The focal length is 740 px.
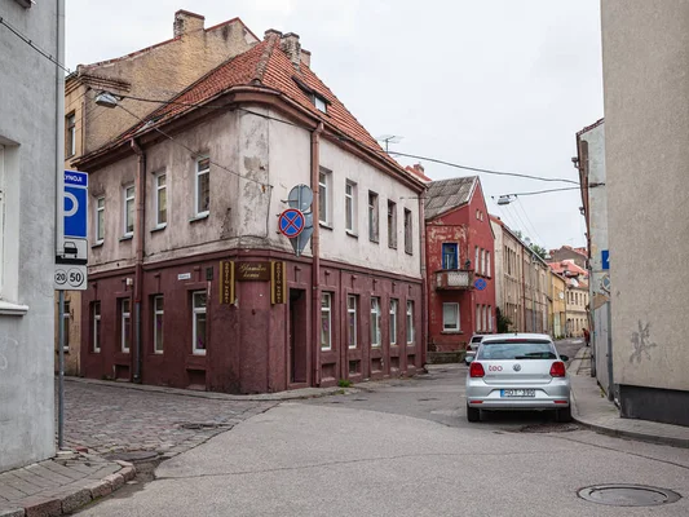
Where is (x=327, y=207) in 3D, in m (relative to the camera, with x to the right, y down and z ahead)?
(-0.51, -1.54, 22.37)

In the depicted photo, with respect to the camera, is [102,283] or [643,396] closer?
[643,396]

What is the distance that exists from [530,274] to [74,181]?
2413 inches

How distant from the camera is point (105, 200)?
25171 millimetres

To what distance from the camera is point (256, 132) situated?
1903 cm

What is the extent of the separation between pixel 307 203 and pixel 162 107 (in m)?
8.78

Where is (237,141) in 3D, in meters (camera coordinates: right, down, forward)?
(-2.73, -2.98, 18.91)

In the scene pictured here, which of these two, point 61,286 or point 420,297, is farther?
point 420,297

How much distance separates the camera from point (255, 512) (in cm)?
641

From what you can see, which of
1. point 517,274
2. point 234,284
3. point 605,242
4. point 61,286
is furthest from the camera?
point 517,274

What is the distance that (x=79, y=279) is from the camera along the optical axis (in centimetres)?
936

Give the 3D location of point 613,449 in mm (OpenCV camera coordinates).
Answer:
(3621, 2568, 9938)

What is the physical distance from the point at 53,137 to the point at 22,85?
0.82 meters

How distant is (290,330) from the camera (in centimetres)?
2021

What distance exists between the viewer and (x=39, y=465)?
8.25m

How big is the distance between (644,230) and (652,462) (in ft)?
15.6

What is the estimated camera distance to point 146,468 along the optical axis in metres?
8.76

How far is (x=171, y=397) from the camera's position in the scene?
710 inches

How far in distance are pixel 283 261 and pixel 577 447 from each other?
34.7 feet

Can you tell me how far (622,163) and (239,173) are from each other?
950 centimetres

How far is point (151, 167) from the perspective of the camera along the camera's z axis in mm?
22453

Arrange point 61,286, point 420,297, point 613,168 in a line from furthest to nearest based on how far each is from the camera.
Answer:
point 420,297 → point 613,168 → point 61,286

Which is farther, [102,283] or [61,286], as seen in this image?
[102,283]
